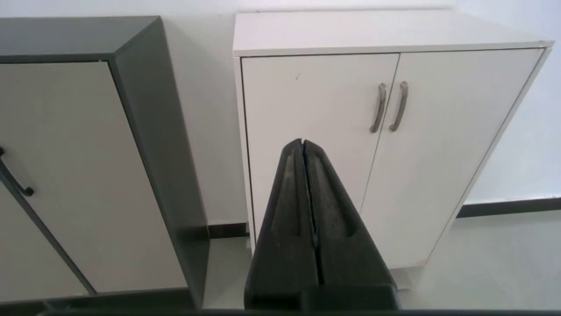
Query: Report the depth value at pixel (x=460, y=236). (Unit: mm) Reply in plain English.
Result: Relative to the camera, pixel (x=460, y=236) sits at a depth of 1244 millimetres.
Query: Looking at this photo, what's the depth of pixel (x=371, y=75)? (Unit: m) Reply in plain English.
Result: From the viewpoint of this photo, pixel (x=371, y=75) is 0.523 metres away.
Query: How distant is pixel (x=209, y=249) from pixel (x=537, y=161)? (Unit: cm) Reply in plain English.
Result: The 3D distance between pixel (x=537, y=161) and pixel (x=209, y=249) comes to 137.6 centimetres.
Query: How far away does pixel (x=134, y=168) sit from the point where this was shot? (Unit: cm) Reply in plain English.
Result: From the lens, pixel (x=134, y=168) is about 59.7 centimetres away.
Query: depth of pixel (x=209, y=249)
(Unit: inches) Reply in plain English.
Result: The range from the camera to pixel (x=209, y=249) is 45.3 inches.
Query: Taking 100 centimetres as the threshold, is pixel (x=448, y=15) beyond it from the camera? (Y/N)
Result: N.
